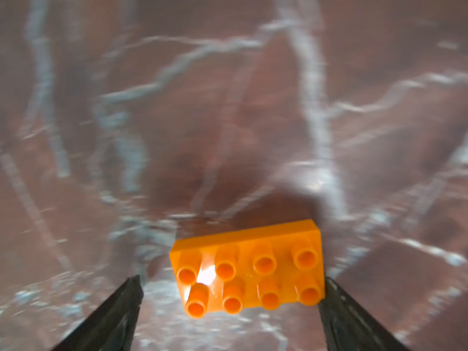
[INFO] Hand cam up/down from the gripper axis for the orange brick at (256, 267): Up.
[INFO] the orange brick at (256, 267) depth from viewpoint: 7.9 cm.
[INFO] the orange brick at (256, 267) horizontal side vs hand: Right.
